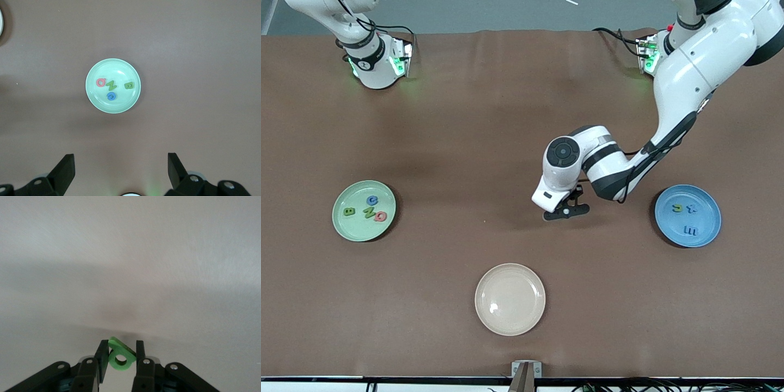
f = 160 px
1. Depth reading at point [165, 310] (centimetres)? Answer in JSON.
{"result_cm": 17.3}
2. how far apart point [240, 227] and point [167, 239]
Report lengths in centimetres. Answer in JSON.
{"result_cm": 7.2}
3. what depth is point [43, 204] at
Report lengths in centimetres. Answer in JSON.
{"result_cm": 16.3}
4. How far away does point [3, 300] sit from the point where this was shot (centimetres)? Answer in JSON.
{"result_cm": 18.4}
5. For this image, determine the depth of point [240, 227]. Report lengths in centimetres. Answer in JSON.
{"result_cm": 15.4}
